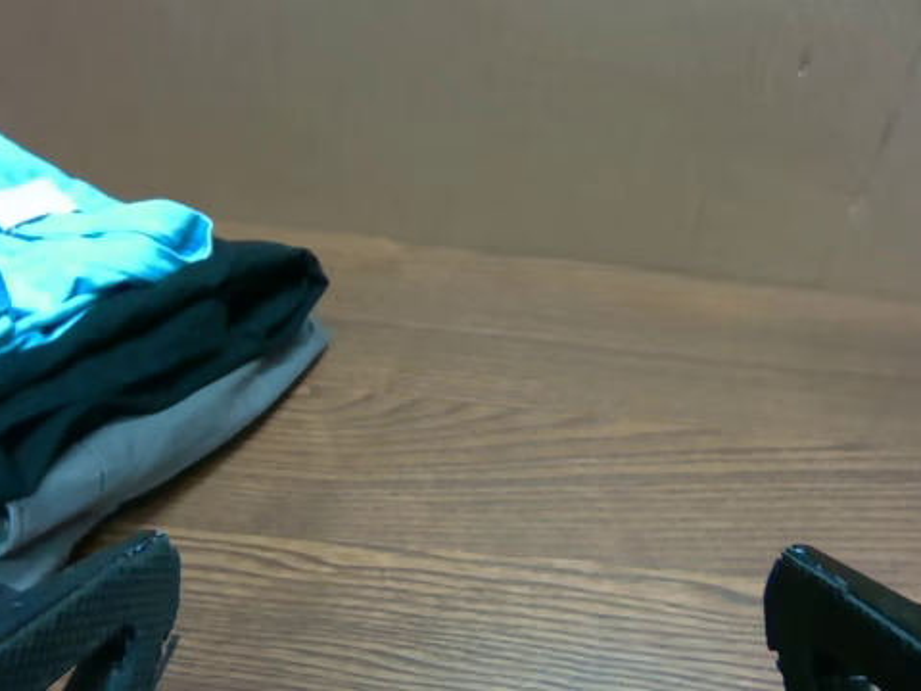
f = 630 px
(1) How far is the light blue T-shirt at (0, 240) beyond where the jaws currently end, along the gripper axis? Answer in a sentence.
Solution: In the pointing direction, the distance still to close between the jaws and the light blue T-shirt at (0, 240) is 0.218m.
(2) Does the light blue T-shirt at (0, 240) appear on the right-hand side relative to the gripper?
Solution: no
